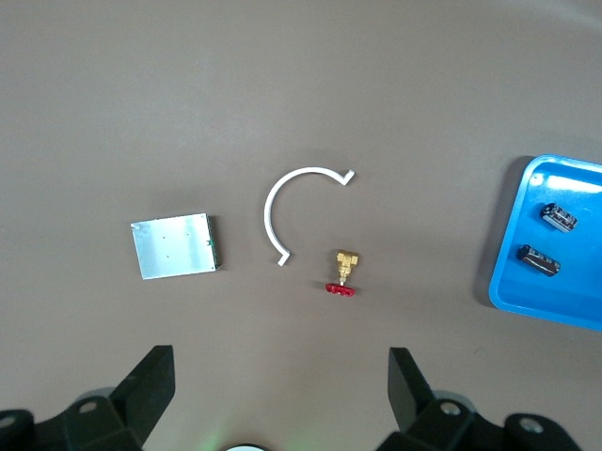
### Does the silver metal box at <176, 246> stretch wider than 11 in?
No.

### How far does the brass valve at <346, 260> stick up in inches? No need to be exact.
It stands 1 in high.

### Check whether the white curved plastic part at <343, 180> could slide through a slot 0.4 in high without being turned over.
No.

